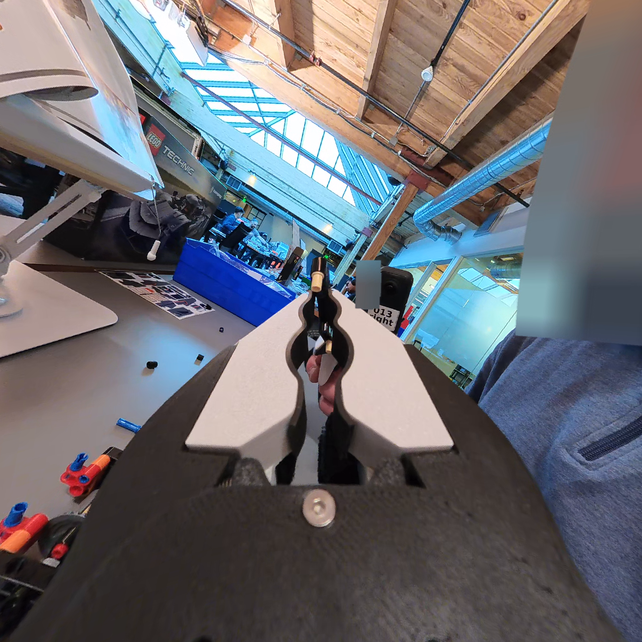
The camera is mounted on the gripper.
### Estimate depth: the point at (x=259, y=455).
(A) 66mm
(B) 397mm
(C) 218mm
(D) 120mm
(A) 66mm

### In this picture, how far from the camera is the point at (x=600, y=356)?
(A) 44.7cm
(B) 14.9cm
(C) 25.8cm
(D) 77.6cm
(C) 25.8cm

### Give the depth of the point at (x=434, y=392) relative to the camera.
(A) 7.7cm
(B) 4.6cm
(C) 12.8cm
(A) 7.7cm

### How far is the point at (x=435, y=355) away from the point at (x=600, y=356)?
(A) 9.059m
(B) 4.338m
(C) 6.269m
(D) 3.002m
(B) 4.338m

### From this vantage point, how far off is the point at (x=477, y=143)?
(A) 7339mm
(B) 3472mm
(B) 3472mm

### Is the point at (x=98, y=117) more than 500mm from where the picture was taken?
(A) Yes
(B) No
(B) No

